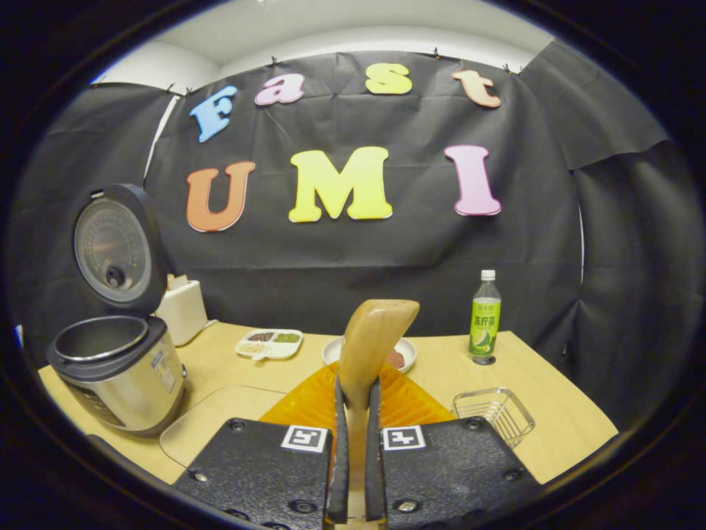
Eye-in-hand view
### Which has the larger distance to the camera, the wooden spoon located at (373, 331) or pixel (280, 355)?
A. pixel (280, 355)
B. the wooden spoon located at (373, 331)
A

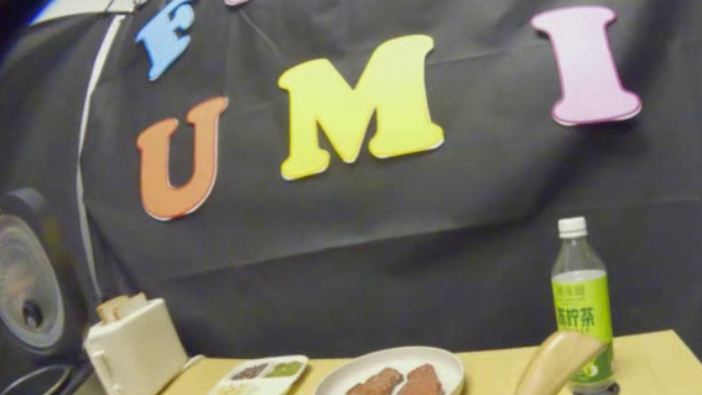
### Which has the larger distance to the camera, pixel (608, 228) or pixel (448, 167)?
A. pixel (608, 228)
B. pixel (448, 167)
B

